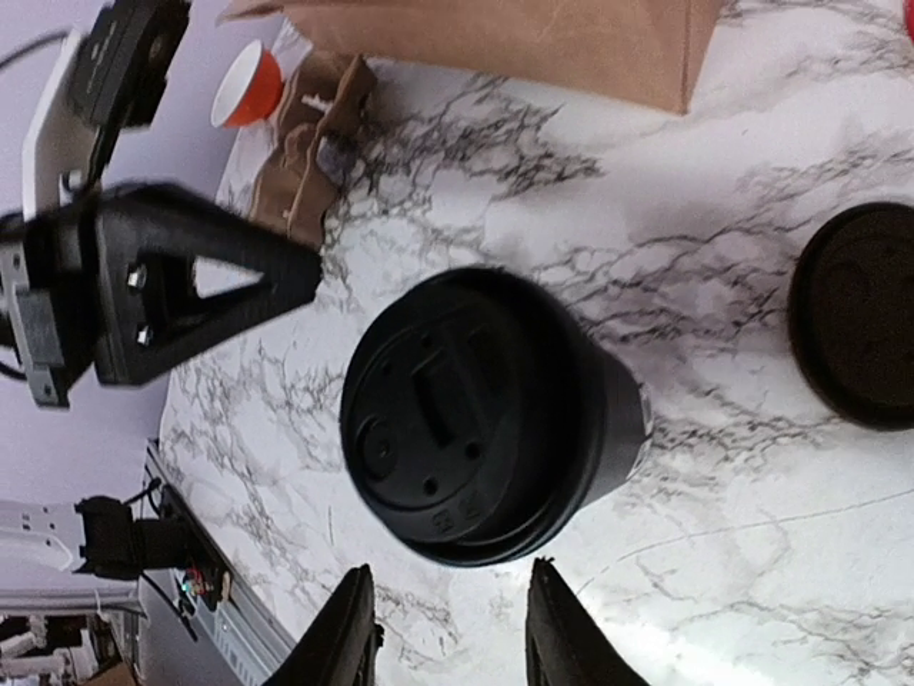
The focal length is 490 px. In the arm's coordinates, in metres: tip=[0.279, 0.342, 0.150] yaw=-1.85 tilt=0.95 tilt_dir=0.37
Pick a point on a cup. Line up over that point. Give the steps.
Cup: at (490, 420)
Where the gripper would land: (651, 512)
Error right in the picture ≈ -0.003 m
Error up in the picture ≈ 0.037 m
Picture right, in the arm's axes = (cos(yaw), sin(yaw)) = (cos(-1.85), sin(-1.85)) = (-0.276, -0.961)
Picture up, in the arm's axes = (-sin(yaw), cos(yaw)) = (0.961, -0.276)
Move = error right × picture right + error up × picture up = -0.003 × (-0.276, -0.961) + 0.037 × (0.961, -0.276) = (0.036, -0.007) m
Target = tip + move = (0.279, 0.342) + (0.036, -0.007) = (0.315, 0.335) m
Distance to move = √(0.036² + (-0.007)²) = 0.037 m
Lined up already (within 0.02 m)? 0.037 ≥ 0.02, so no
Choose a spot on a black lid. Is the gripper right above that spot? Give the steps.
Black lid: at (851, 293)
Where the gripper would land: (651, 512)
Error right in the picture ≈ 0.098 m
Error up in the picture ≈ 0.075 m
Picture right, in the arm's axes = (cos(yaw), sin(yaw)) = (cos(-1.85), sin(-1.85)) = (-0.276, -0.961)
Picture up, in the arm's axes = (-sin(yaw), cos(yaw)) = (0.961, -0.276)
Move = error right × picture right + error up × picture up = 0.098 × (-0.276, -0.961) + 0.075 × (0.961, -0.276) = (0.045, -0.115) m
Target = tip + move = (0.279, 0.342) + (0.045, -0.115) = (0.324, 0.227) m
Distance to move = √(0.045² + (-0.115)²) = 0.123 m
Lined up (within 0.02 m)? 0.123 ≥ 0.02, so no
